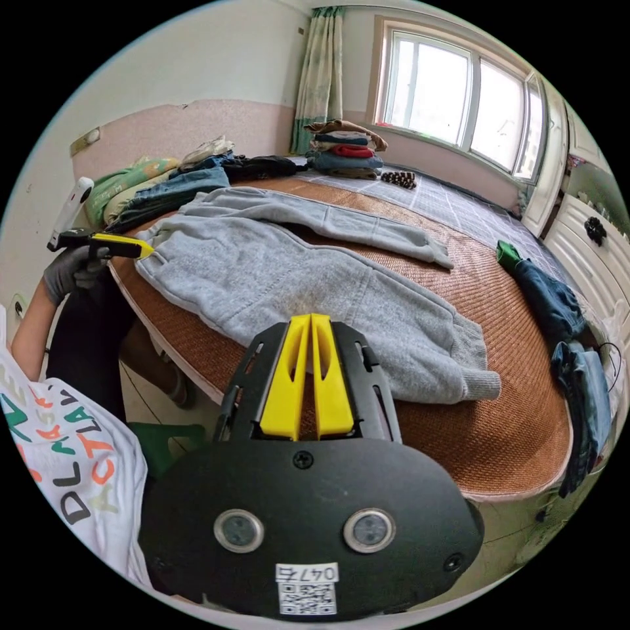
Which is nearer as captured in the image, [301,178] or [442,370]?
[442,370]

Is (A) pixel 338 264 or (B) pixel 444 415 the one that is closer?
(B) pixel 444 415

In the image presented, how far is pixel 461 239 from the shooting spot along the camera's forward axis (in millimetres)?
537

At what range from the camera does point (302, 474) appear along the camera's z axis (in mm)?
41

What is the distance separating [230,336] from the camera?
225 millimetres

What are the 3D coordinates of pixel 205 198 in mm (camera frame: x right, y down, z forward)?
(-377, -403, 471)

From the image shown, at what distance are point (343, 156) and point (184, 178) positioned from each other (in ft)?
2.872

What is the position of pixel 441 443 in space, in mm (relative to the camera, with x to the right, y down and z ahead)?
(158, 158, 168)

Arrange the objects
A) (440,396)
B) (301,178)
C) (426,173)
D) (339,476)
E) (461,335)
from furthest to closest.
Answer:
(426,173)
(301,178)
(461,335)
(440,396)
(339,476)

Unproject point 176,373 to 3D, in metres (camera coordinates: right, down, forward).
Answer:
(-0.662, 0.255, 0.691)

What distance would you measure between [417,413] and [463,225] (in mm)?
963

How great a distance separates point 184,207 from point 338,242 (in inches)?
19.42

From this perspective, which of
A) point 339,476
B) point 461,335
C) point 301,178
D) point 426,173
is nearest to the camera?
point 339,476

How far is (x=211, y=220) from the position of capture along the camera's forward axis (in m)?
0.373

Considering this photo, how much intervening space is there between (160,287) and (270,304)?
227 millimetres

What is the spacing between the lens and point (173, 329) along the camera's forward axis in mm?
245

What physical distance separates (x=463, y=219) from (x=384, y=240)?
2.755 ft

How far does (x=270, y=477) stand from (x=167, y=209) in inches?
33.53

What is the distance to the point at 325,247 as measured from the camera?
0.331m

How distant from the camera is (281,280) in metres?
0.283

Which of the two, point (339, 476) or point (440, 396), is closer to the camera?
point (339, 476)

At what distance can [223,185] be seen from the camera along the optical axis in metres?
0.569

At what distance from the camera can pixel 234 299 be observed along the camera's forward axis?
0.824 feet
